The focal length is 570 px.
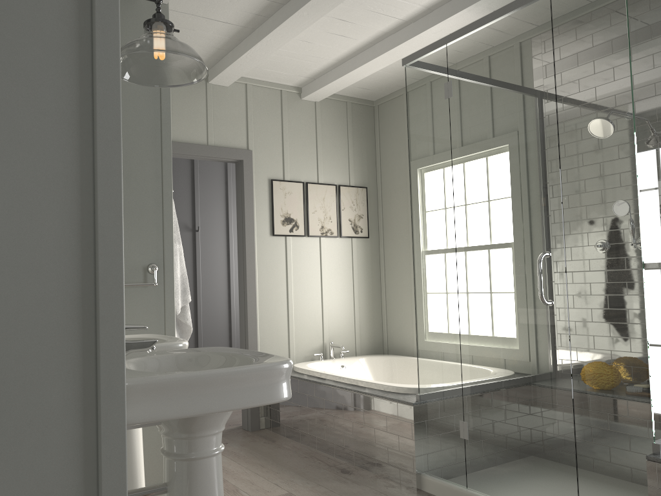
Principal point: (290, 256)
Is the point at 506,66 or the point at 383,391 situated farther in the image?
the point at 383,391

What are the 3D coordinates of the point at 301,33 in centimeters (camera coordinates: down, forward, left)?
(-149, 380, -8)

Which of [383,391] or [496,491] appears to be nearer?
[496,491]

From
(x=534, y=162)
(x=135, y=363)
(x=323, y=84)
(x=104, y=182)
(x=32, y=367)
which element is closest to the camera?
(x=32, y=367)

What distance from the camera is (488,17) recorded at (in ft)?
8.83

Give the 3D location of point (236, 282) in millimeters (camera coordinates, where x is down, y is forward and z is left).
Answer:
(263, 5866, 555)

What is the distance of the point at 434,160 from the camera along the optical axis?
2994 millimetres

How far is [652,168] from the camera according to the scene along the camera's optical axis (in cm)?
217

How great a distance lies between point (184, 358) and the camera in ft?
6.27

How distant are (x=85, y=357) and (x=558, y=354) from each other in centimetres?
199

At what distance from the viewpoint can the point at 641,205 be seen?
2117mm

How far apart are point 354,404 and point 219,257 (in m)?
2.70

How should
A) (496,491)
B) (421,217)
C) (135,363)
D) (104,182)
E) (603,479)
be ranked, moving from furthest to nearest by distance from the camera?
(421,217)
(496,491)
(603,479)
(135,363)
(104,182)

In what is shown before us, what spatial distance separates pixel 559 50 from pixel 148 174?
2.05 meters

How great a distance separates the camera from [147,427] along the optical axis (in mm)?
2969

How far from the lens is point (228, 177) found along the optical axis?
5.87m

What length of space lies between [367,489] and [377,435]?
332 millimetres

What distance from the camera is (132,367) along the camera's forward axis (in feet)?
5.84

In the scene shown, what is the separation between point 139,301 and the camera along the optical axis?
9.80 feet

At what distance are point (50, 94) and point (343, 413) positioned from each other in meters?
2.89

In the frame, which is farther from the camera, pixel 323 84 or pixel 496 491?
pixel 323 84

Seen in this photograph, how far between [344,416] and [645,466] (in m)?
1.78

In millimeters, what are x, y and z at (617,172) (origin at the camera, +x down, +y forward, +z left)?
(-322, 2183, -1251)
